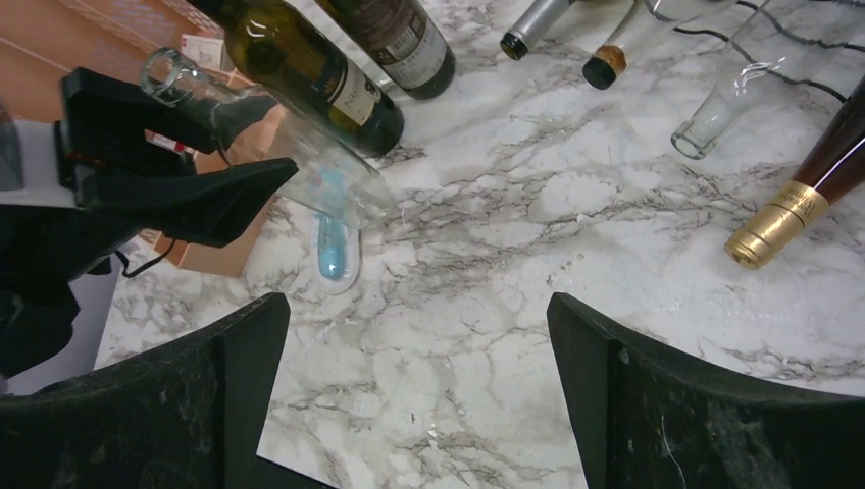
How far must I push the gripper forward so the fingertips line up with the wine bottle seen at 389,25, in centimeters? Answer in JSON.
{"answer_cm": 33.4}
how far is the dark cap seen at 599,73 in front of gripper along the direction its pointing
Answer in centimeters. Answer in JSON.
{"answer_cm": 26.3}
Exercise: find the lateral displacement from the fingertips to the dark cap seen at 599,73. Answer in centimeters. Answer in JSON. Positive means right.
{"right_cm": 14.2}
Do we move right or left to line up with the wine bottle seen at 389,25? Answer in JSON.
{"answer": "left"}
